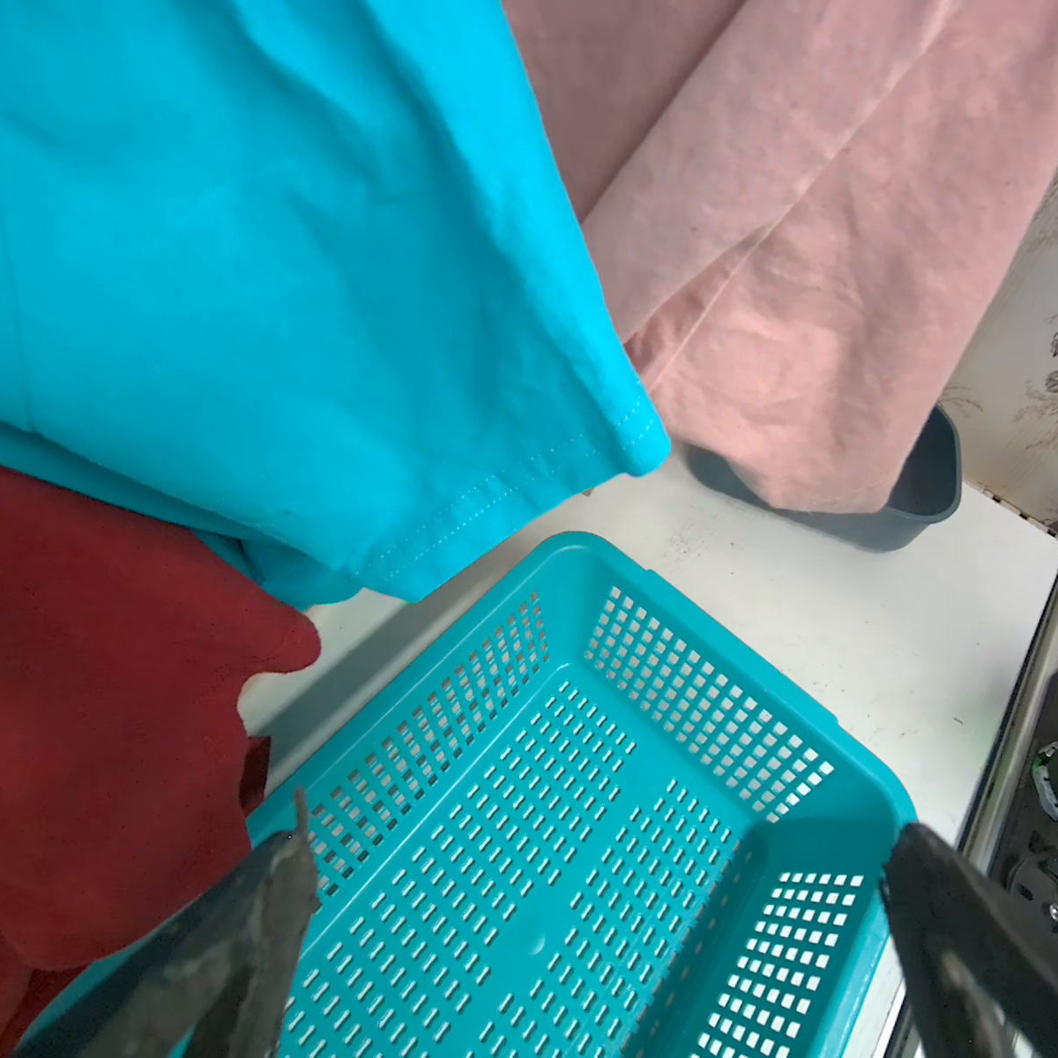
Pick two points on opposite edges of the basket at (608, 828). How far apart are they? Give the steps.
Actual span: about 32.6 cm
Edges: (273, 795), (906, 795)
Apparent span = 906 - 273 = 633 px
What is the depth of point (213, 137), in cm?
11.5
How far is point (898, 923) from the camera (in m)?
0.093
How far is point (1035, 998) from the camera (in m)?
0.064
